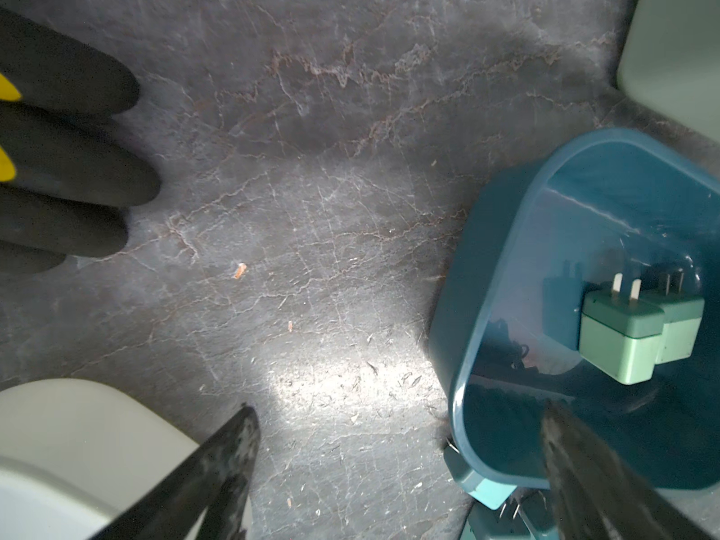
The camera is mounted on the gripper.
The dark teal plastic tray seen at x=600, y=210 is at a depth of 8.2 in.
The left-right offset of the dark teal plastic tray with respect to the end effector is 5.5 in right.
The gripper, to aim squarely at the dark teal plastic tray, must move in the image up.
